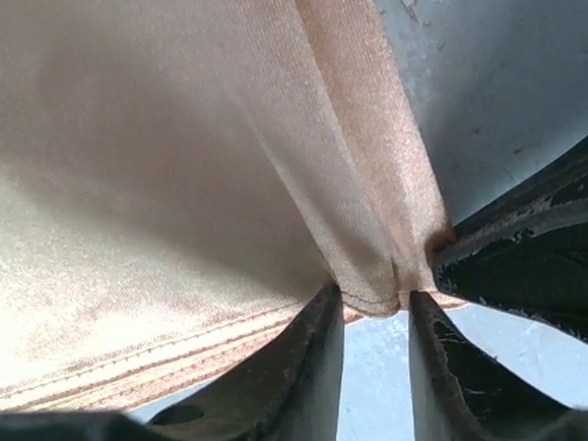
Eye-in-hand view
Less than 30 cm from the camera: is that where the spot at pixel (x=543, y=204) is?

Yes.

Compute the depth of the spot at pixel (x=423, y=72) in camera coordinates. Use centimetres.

Approximately 12.0 cm.

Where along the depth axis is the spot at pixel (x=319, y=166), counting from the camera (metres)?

Approximately 0.128 m.

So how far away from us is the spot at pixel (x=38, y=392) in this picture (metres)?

Approximately 0.159 m.

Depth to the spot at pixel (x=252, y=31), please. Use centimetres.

Approximately 11.1 cm.

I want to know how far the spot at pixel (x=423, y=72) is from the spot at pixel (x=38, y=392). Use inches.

Approximately 4.9 in.

